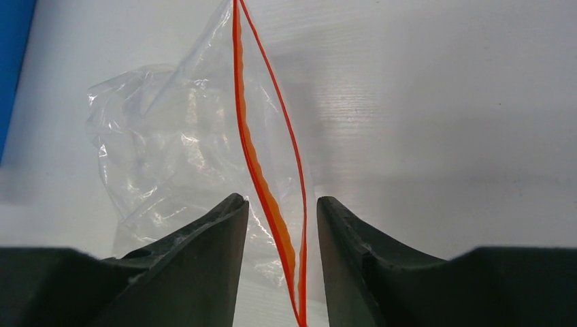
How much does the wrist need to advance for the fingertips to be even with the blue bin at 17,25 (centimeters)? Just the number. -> 24.8
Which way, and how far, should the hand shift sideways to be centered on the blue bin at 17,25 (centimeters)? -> 30.3 to the left
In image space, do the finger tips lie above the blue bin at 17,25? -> no
